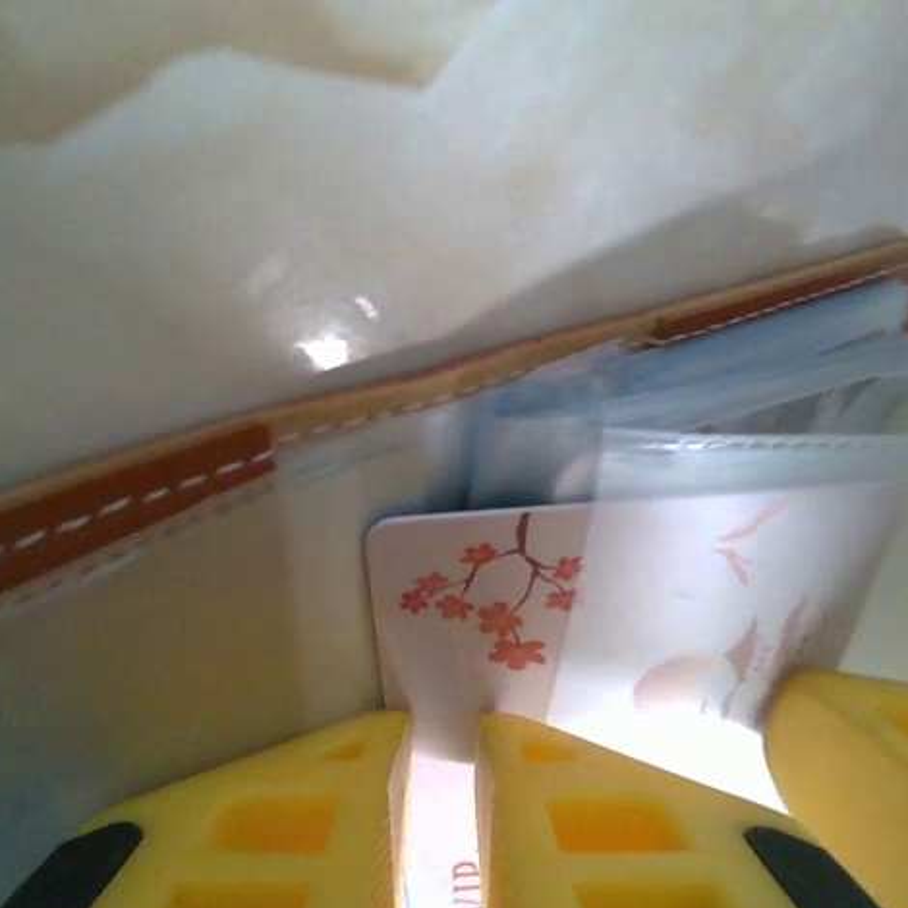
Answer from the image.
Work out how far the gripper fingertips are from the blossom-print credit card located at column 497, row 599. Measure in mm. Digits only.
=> 25
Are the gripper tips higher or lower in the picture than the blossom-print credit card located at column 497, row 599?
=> lower
